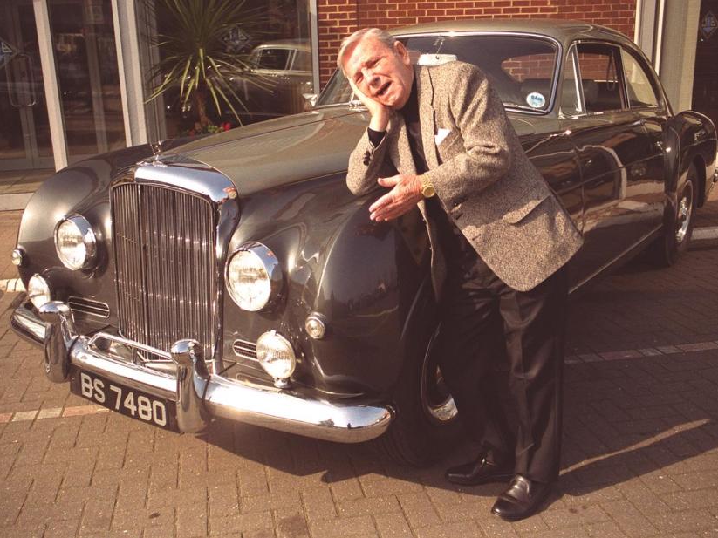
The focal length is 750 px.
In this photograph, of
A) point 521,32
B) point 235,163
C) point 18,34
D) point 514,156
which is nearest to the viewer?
point 514,156

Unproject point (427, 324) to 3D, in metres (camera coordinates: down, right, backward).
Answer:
(0.22, 0.27, -2.96)

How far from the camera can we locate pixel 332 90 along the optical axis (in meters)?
4.89

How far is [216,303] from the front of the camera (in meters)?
2.97

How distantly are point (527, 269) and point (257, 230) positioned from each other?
1.02 m

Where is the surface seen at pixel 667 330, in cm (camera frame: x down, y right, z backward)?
(39, 196, -481)

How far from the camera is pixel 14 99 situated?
8.69 m

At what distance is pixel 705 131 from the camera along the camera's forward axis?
610cm

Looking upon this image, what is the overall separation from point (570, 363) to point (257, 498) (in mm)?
2102

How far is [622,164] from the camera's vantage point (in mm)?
4400

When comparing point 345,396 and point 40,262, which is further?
point 40,262

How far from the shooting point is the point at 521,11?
29.9 feet

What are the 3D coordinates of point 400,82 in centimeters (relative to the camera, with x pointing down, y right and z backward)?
(-66, 15, -268)

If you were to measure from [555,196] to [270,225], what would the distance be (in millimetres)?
1068

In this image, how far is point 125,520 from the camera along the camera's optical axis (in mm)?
2951

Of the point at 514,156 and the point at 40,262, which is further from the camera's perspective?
the point at 40,262

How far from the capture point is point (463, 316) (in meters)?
2.91

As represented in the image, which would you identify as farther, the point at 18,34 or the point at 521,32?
the point at 18,34

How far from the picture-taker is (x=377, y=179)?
2.85 meters

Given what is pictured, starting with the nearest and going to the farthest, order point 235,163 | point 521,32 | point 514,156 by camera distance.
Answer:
point 514,156
point 235,163
point 521,32

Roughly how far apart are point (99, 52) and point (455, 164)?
286 inches

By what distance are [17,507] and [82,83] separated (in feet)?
22.2

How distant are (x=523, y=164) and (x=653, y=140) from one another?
2588mm
